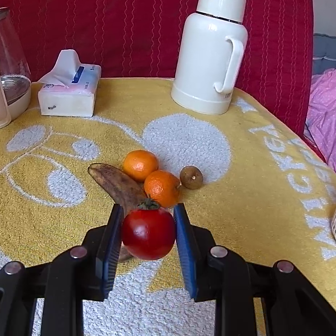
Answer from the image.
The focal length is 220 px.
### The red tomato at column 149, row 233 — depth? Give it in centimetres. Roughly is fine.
approx. 10 centimetres

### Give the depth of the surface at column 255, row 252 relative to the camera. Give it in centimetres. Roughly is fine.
approx. 21 centimetres

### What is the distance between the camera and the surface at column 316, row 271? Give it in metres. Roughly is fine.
approx. 0.19 metres

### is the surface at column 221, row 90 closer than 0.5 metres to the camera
yes

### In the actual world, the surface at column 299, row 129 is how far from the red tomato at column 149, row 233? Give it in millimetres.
approx. 1258 millimetres

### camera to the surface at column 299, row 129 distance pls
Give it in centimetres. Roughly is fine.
approx. 108 centimetres

